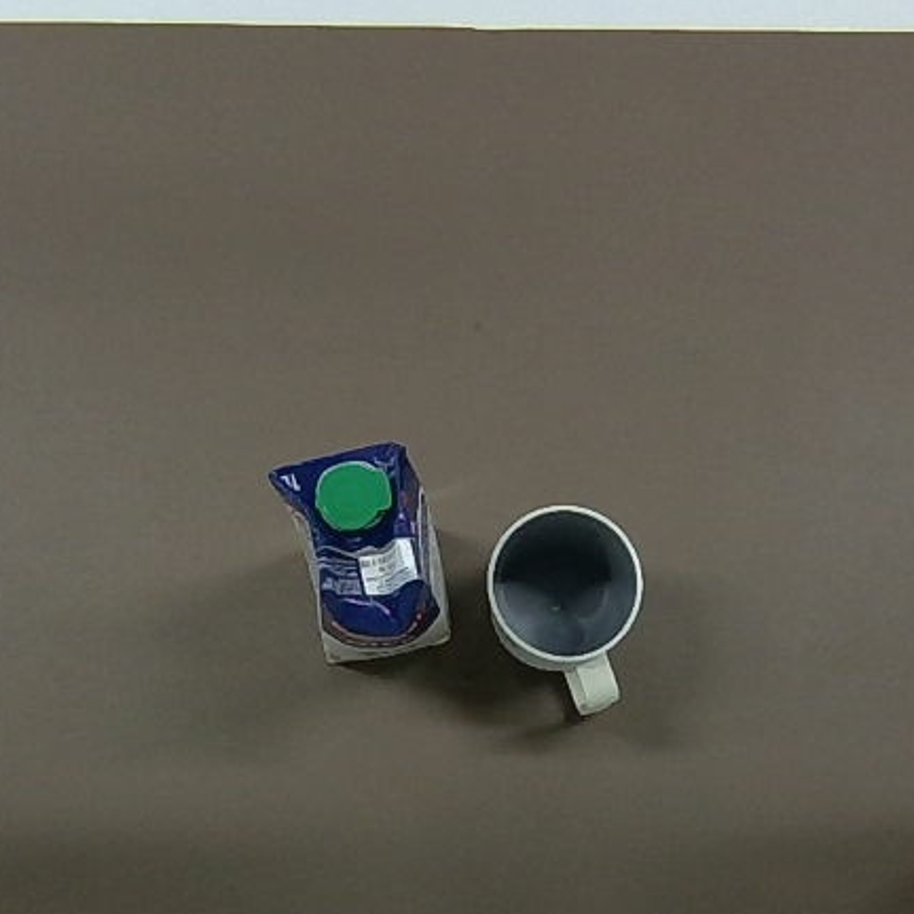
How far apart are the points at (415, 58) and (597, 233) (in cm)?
15.8
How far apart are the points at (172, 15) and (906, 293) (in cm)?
48.3
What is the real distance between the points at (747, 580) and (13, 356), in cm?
46.3
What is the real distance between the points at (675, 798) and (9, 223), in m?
0.532
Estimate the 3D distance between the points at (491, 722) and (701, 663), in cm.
12.8
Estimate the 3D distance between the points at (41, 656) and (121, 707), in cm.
5.8
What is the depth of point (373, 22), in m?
0.900
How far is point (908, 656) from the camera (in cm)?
85.2
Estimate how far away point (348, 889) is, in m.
0.844
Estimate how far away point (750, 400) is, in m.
0.875
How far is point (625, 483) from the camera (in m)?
0.870
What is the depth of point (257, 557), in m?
0.863
